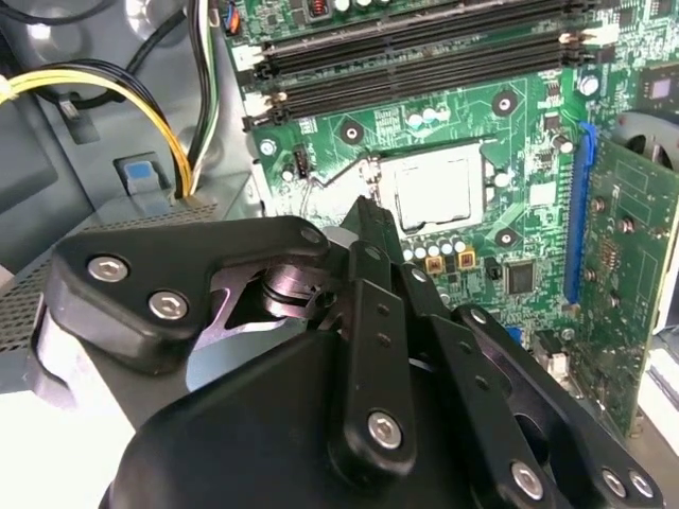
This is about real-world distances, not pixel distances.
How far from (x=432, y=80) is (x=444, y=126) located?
0.024 metres

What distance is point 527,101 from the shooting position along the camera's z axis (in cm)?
20.1

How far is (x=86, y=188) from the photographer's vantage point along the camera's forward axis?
240 millimetres

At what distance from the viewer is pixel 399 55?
0.192 m

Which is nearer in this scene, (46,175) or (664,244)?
(664,244)

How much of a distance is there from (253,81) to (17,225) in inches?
5.19

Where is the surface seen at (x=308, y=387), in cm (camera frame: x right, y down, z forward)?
(-0.5, 2.4, 7.3)

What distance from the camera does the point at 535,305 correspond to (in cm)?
26.2

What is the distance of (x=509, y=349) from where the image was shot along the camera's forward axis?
111 millimetres

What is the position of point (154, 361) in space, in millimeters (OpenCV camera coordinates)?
(-30, 18, 68)

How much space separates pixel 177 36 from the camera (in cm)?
20.0

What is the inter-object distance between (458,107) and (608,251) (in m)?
0.100

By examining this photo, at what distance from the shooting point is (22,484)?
12.4 centimetres

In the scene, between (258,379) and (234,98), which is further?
(234,98)

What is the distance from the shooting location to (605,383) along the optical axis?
0.223m

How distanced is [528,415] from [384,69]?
0.509ft

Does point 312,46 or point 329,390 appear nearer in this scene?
point 329,390

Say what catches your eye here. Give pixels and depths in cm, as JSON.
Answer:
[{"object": "cpu", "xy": [437, 188], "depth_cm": 21.9}, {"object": "green motherboard", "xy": [530, 148], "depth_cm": 21.3}]
